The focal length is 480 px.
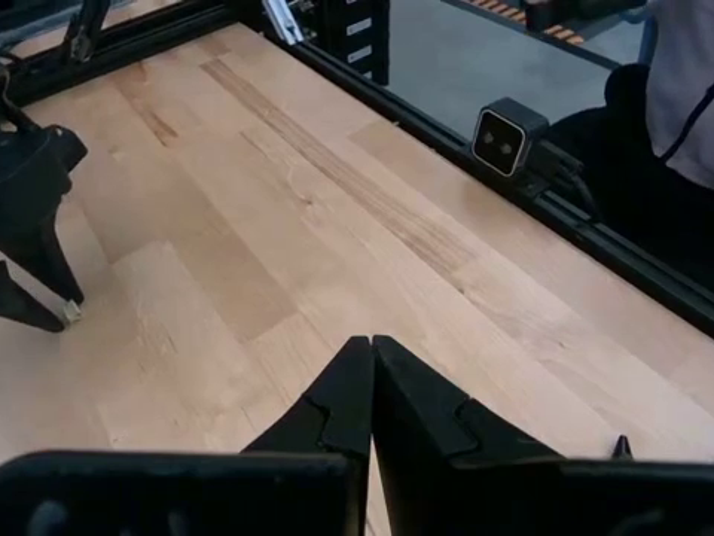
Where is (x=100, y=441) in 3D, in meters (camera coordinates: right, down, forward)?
(-0.152, 0.102, 0.272)

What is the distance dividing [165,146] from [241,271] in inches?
7.37

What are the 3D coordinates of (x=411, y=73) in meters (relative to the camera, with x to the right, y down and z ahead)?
(0.225, -0.820, 2.058)

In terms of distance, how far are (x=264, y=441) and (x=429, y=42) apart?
2436 mm

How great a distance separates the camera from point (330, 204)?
1.287 ft

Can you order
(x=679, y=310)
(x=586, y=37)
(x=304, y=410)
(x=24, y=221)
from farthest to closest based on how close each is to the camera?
(x=586, y=37), (x=679, y=310), (x=24, y=221), (x=304, y=410)

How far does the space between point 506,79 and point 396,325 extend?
1946 millimetres

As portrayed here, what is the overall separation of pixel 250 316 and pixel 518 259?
19.2cm

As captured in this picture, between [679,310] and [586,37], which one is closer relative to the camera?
[679,310]

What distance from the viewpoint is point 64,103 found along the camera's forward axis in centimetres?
51.3

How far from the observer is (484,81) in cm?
199.4

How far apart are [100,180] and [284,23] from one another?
292mm

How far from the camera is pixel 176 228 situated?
1.255 feet

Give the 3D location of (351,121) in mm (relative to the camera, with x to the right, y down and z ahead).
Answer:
(-6, -141, 464)

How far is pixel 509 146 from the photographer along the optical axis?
1.212 feet

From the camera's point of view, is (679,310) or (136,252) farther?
(136,252)

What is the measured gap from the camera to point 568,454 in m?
0.261

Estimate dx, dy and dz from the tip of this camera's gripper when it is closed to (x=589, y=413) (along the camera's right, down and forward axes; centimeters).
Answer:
(12.7, 6.1, 16.6)

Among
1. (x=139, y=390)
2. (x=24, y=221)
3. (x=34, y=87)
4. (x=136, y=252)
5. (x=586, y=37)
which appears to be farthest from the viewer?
(x=586, y=37)

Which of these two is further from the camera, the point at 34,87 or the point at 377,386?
the point at 34,87

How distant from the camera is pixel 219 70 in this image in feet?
1.772

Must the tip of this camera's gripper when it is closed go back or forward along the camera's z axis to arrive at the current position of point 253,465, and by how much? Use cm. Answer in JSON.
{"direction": "back", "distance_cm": 7.6}

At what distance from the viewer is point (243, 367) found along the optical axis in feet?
0.987

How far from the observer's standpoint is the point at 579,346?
0.302 m

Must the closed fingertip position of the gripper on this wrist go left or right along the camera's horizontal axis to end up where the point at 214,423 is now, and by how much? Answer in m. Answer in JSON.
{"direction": "left", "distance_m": 0.087}

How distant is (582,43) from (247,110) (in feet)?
6.952

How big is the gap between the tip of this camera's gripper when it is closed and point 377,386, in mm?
28
